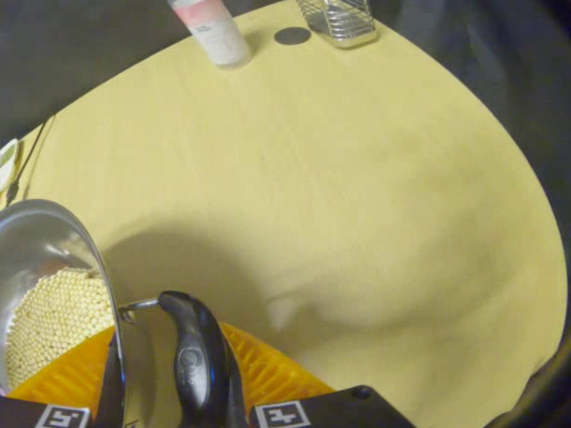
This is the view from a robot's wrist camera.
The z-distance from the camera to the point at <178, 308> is 116 millimeters.
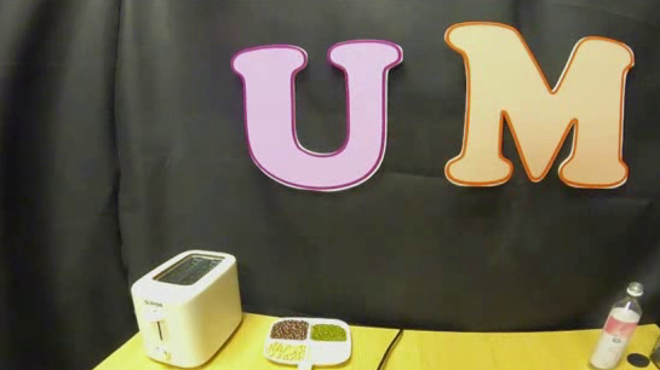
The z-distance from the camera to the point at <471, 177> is 599 millimeters.
